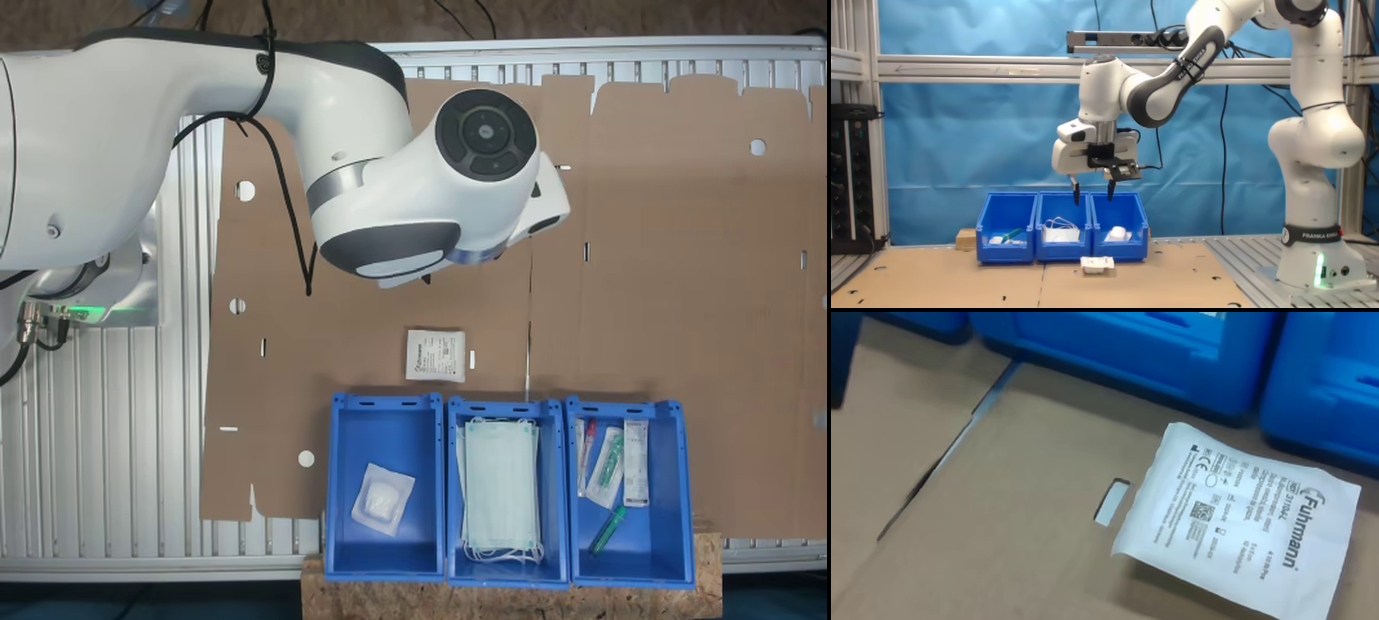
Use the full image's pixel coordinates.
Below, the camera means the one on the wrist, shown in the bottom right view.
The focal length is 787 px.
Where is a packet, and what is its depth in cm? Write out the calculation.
Pixel: (1241, 524)
Edge pixels: (1142, 480), (1343, 565)
Span in the image = √((1343 - 1142)² + (565 - 480)²) = 218 px
True span ≈ 8.5 cm
Distance from the camera = focal length × true span / span in the image = 787 × 8.5 / 218 = 30.7 cm
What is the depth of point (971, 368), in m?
0.42
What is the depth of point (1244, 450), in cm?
38.3
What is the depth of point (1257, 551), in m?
0.31
